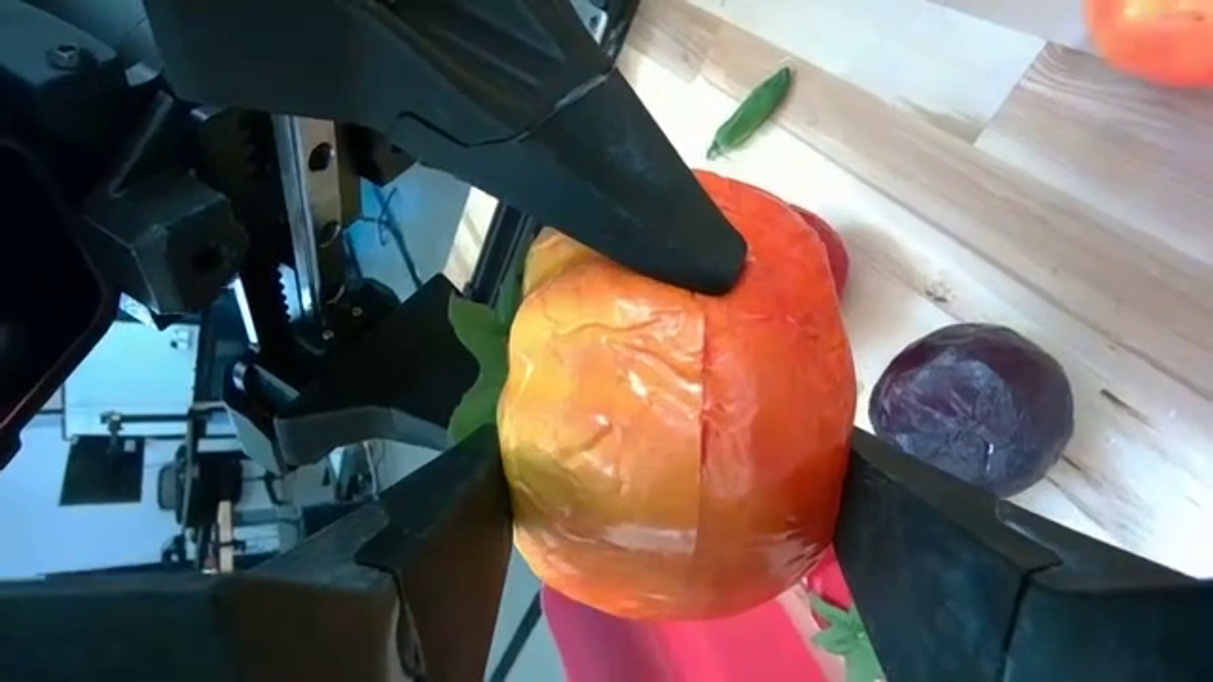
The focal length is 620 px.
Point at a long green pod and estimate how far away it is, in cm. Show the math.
Location: (764, 101)
Endpoints: (708, 157), (791, 74)
Size in the image = sqrt((791 - 708)^2 + (157 - 74)^2) = 117 px
True size ≈ 6.8 cm
Depth = focal length * true size / size in the image = 620 * 6.8 / 117 = 36.0 cm
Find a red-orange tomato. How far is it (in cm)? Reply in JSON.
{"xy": [1151, 35], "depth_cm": 17.5}
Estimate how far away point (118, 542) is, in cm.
321.0
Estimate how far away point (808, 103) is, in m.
0.326
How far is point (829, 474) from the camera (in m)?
0.091
